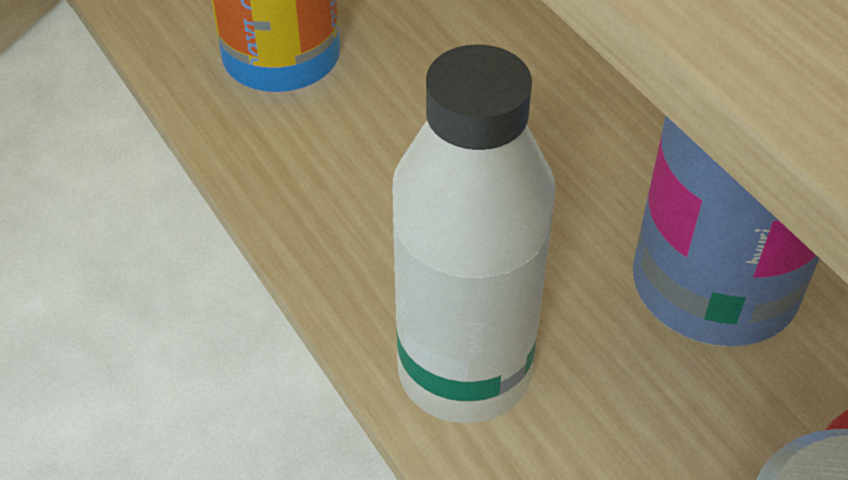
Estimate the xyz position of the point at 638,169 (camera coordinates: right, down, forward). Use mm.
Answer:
(92, -30, 513)

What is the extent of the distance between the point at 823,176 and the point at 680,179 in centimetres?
24.3

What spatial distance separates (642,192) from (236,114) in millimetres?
182

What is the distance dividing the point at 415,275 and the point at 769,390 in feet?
0.50

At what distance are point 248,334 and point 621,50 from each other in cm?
30.8

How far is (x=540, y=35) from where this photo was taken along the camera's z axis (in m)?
0.57

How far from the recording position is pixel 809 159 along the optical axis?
0.16 m

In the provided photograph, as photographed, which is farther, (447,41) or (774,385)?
(447,41)

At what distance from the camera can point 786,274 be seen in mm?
419

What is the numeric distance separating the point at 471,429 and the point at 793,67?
0.904 ft

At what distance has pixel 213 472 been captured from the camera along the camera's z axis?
1.422 ft

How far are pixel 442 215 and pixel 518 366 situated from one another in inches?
3.42

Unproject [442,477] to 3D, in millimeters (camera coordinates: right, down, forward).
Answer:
(7, 84, 420)

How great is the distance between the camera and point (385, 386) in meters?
0.44

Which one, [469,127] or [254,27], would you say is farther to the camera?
[254,27]

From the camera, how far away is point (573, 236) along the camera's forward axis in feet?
1.61

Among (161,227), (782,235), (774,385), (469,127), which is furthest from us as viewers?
(161,227)

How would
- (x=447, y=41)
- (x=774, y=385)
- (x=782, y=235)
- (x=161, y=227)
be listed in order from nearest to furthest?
(x=782, y=235), (x=774, y=385), (x=161, y=227), (x=447, y=41)

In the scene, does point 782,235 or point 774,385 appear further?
point 774,385

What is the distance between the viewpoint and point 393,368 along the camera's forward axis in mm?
449

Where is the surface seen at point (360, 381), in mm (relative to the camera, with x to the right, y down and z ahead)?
(-24, 53, 445)

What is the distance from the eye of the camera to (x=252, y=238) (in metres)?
0.49

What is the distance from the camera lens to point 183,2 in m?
0.58
